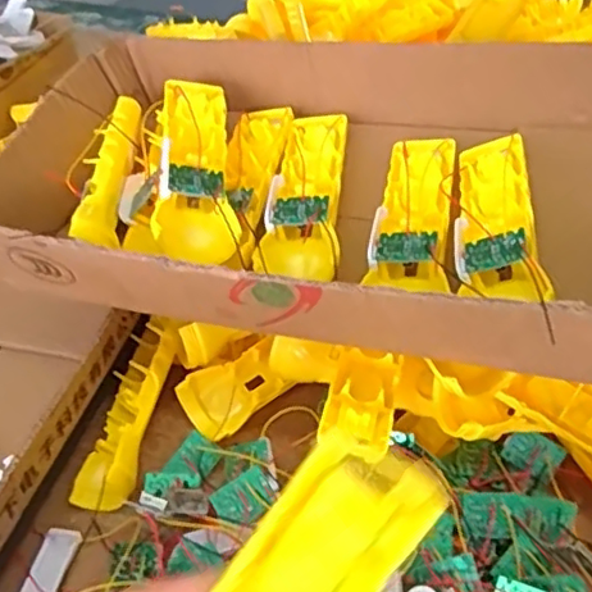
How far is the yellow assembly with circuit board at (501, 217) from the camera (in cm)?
44.6
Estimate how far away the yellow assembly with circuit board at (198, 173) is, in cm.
49.1
